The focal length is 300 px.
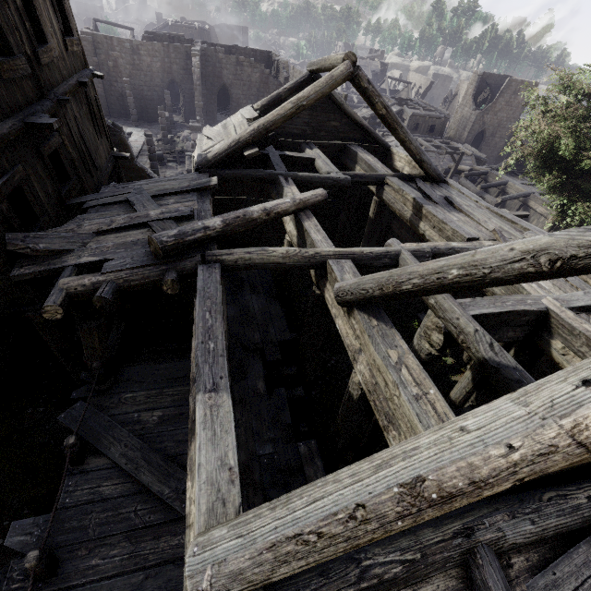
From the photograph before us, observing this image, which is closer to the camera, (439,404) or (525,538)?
(525,538)

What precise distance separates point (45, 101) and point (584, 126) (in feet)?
66.2

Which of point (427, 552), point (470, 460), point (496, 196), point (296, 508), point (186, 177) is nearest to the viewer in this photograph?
point (470, 460)

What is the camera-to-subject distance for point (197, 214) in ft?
21.7

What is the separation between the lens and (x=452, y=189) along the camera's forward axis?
1063 cm

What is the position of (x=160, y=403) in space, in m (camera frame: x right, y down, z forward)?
(-2.94, 2.34, 6.42)

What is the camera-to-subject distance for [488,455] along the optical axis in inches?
68.4

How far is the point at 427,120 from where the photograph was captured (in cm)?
3769

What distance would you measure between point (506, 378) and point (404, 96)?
2743 inches

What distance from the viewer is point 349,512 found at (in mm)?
1884

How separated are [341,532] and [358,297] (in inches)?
125

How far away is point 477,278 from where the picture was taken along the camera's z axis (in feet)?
10.9

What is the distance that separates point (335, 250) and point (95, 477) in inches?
241

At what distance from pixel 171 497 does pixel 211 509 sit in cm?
322

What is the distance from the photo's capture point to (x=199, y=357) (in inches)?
152

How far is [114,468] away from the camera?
5.39 meters

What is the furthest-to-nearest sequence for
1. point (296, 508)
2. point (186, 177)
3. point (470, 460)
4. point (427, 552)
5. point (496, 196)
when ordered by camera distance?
point (496, 196)
point (186, 177)
point (427, 552)
point (296, 508)
point (470, 460)

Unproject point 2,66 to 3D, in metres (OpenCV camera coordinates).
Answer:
(-5.84, -4.57, 5.89)

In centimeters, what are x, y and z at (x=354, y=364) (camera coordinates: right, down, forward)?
(94, 110, 474)

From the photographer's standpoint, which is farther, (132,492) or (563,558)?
(132,492)

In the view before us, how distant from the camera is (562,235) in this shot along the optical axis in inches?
110

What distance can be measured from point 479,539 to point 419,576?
0.64m

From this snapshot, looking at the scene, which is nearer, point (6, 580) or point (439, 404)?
point (439, 404)
